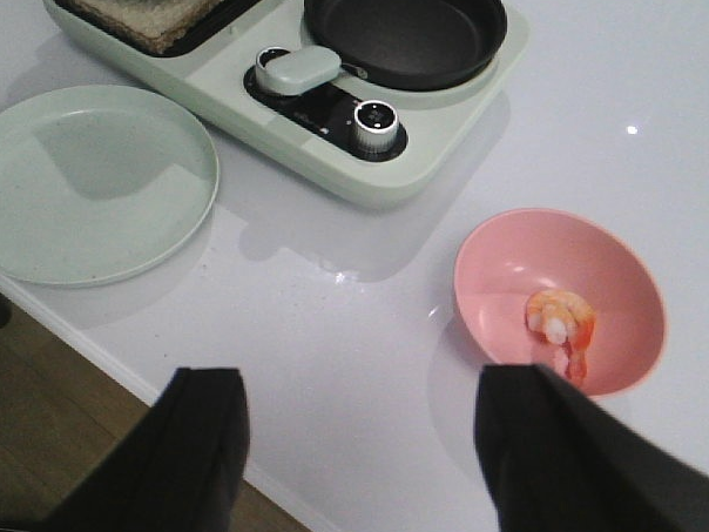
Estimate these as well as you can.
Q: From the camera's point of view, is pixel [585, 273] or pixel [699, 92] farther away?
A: pixel [699, 92]
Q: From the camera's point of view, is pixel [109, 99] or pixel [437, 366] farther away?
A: pixel [109, 99]
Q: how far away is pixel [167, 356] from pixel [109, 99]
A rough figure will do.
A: around 22 cm
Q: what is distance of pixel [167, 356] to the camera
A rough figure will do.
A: around 38 cm
